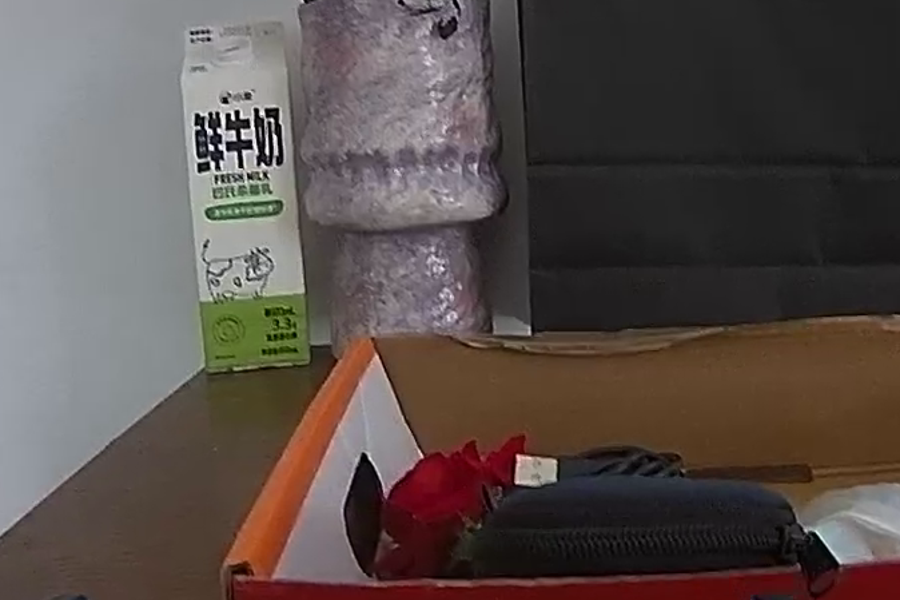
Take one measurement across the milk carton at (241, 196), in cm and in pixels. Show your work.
True size ≈ 6.9 cm
Endpoints: (191, 200), (295, 192)
Size in pixels = √((295 - 191)² + (200 - 192)²) = 104 px
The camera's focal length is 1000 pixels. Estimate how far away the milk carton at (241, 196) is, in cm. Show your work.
Distance from the camera = focal length × true size / size in pixels = 1000 × 6.9 / 104 = 66.3 cm
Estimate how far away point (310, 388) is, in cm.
61.9
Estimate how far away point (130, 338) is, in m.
0.776
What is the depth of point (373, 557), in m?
0.304
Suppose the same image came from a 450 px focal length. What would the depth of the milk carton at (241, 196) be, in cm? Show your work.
Distance from the camera = focal length × true size / size in pixels = 450 × 6.9 / 104 = 29.9 cm
